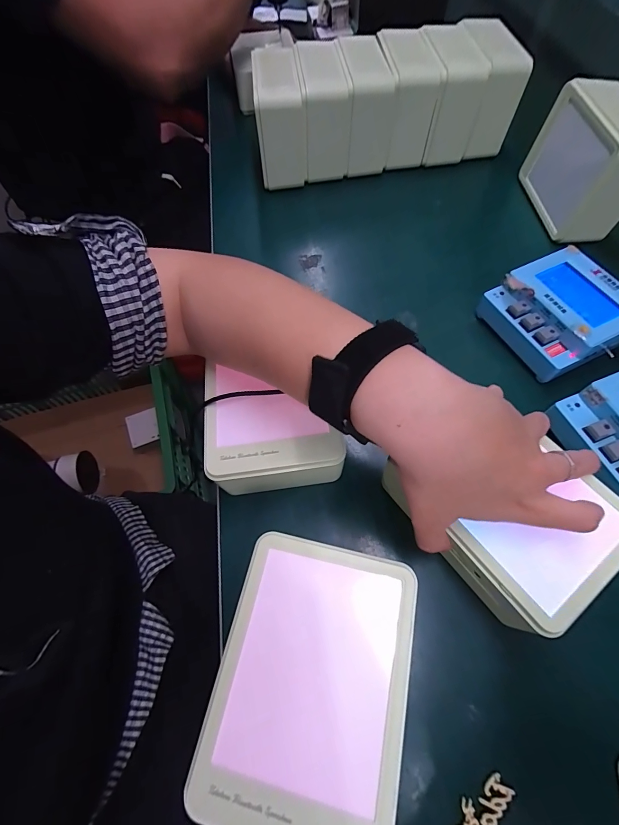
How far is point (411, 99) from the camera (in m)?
0.445
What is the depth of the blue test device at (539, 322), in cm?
33.5
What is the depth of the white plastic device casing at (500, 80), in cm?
47.0
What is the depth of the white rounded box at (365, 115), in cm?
46.4
